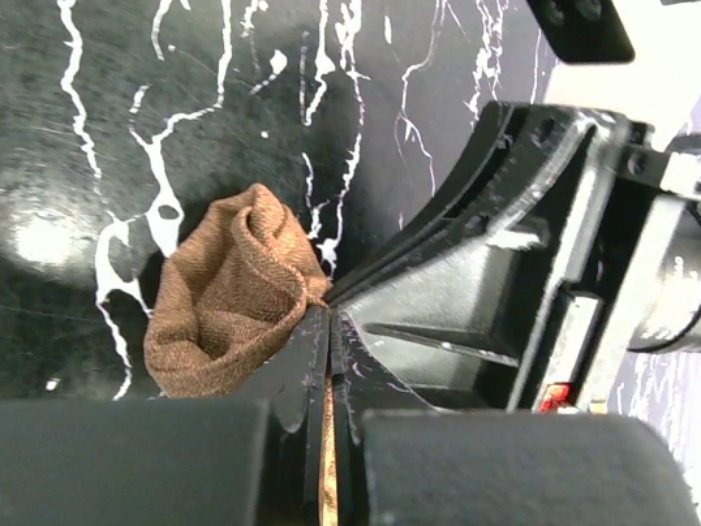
What's the depth to the spot at x=104, y=386?
Answer: 14.4 centimeters.
What's the depth to the spot at x=482, y=60?
Answer: 25.7 centimeters.
What's the depth to the spot at x=145, y=160?
Answer: 14.6 centimeters.
What's the depth to the spot at x=442, y=470?
Answer: 3.9 centimeters.
